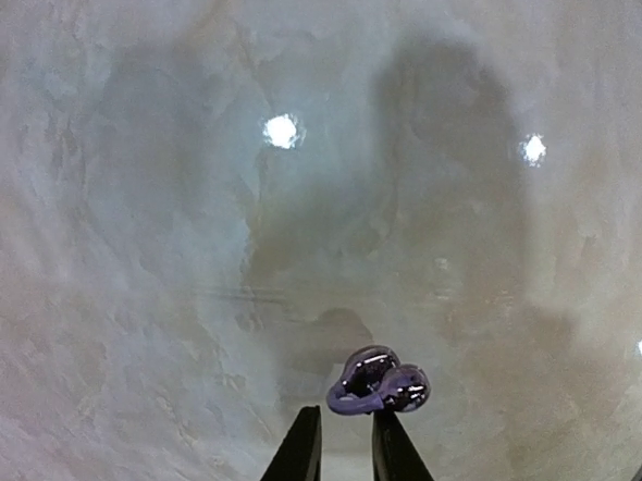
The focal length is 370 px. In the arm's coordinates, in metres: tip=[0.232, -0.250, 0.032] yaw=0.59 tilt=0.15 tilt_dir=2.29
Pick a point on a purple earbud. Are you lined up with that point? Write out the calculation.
Purple earbud: at (375, 383)
Going straight down, the gripper lands at: (347, 410)
Gap right in the picture ~ 0.008 m
Gap up in the picture ~ 0.008 m
Picture right, in the arm's axes = (cos(yaw), sin(yaw)) = (cos(0.59), sin(0.59)) = (0.831, 0.556)
Picture up, in the arm's axes = (-sin(yaw), cos(yaw)) = (-0.556, 0.831)
Move = gap right * picture right + gap up * picture up = 0.008 * (0.831, 0.556) + 0.008 * (-0.556, 0.831) = (0.002, 0.011) m
Goal = tip + move = (0.232, -0.250) + (0.002, 0.011) = (0.234, -0.239) m
Distance to move = sqrt(0.002**2 + 0.011**2) = 0.011 m
Lined up (within 0.02 m)? 0.011 < 0.02, so yes
